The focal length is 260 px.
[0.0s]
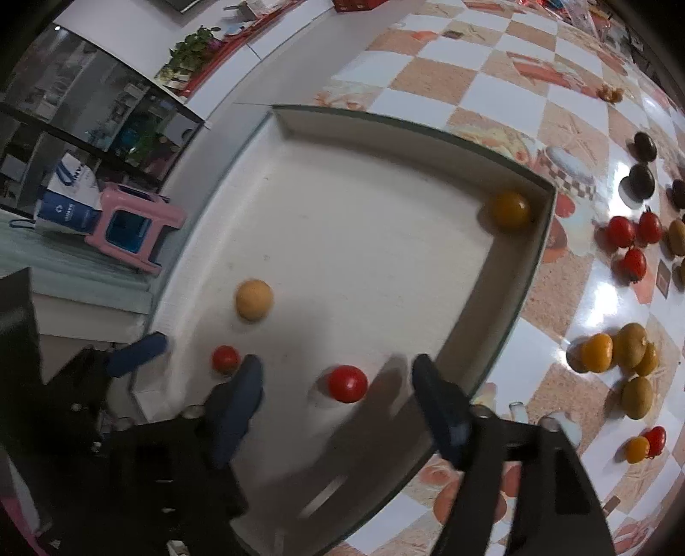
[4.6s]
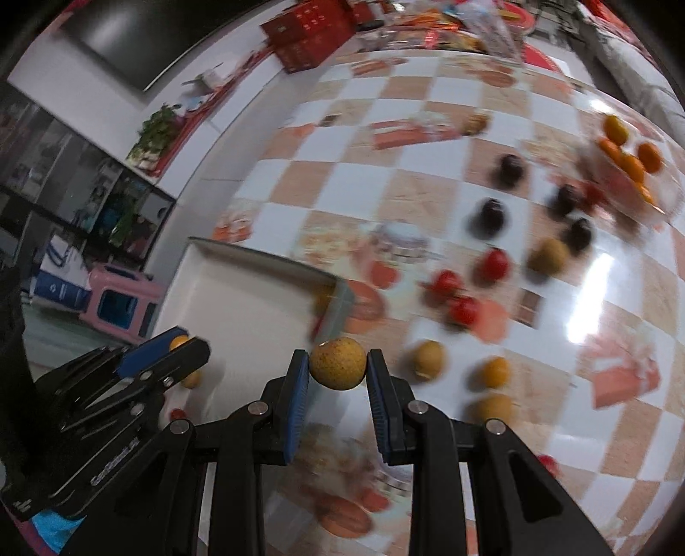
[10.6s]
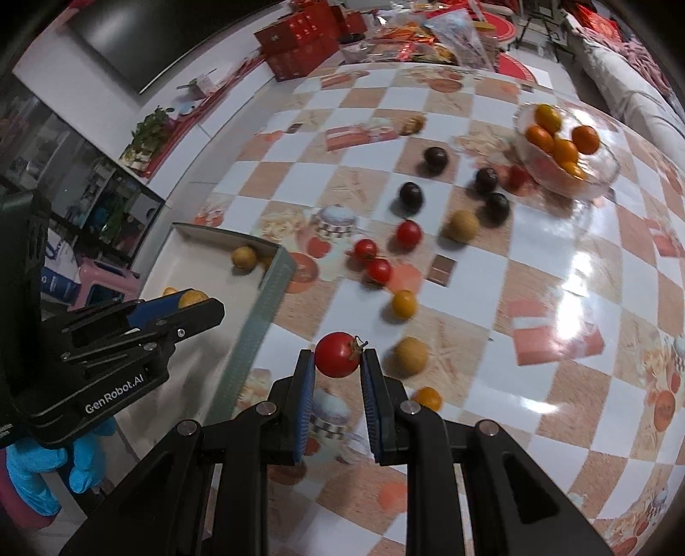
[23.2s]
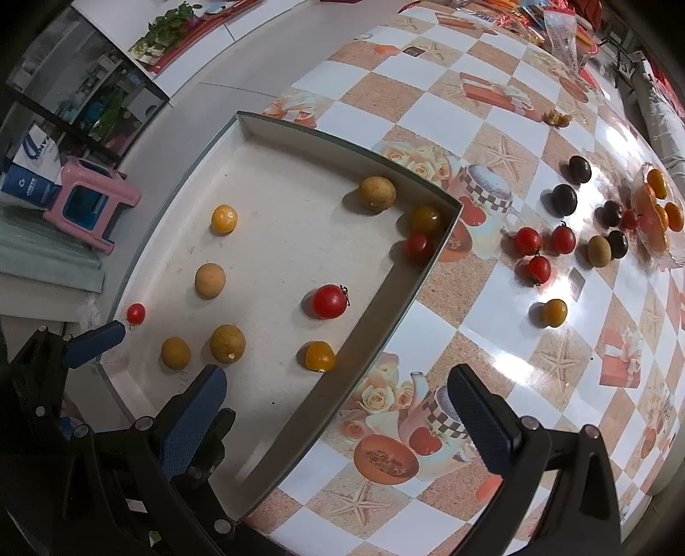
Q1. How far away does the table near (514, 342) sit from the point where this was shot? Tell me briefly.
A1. I'd estimate 16.2 cm.

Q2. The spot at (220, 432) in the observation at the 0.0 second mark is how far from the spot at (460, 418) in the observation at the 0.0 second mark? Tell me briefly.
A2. Around 7.9 cm.

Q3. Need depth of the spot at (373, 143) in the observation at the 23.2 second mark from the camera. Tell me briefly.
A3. It's about 20.0 cm away.

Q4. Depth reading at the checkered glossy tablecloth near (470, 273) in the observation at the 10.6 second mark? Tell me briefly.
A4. 19.5 cm from the camera.

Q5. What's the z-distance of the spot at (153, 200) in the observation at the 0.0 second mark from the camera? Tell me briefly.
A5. Approximately 107.9 cm.

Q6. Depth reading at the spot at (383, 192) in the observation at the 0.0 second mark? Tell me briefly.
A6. About 15.8 cm.

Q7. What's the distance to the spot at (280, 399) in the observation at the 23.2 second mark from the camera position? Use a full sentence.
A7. The camera is 18.0 cm from the spot at (280, 399) in the observation at the 23.2 second mark.

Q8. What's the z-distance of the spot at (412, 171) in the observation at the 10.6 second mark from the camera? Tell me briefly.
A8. Roughly 24.8 cm.

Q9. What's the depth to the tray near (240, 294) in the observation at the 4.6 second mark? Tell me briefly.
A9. Its depth is about 25.1 cm.

